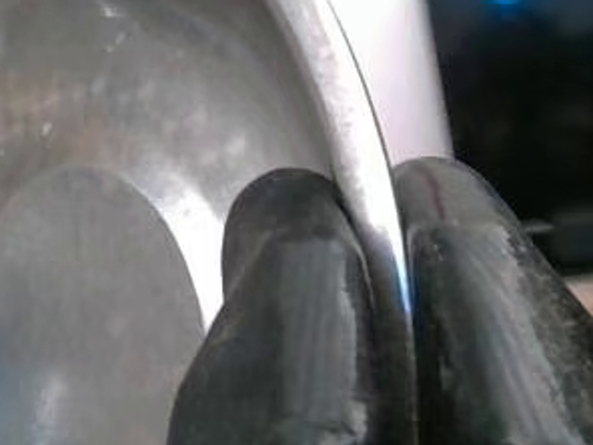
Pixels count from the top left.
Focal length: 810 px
The camera's distance to the point at 65,247 comes out to 159 mm.
The estimated depth of the point at 19,313 from the camera is 169 mm.
Along the camera's viewing axis, the point at 17,427 is 167 mm out.
The point at 343,57 lies at a distance from the point at 41,399 of about 112 mm.
Relative to the camera, the point at 81,387 is deeper than the point at 445,259 by 81 mm.
Of the two, the point at 343,57 and the point at 41,399, the one nearest the camera is the point at 343,57.
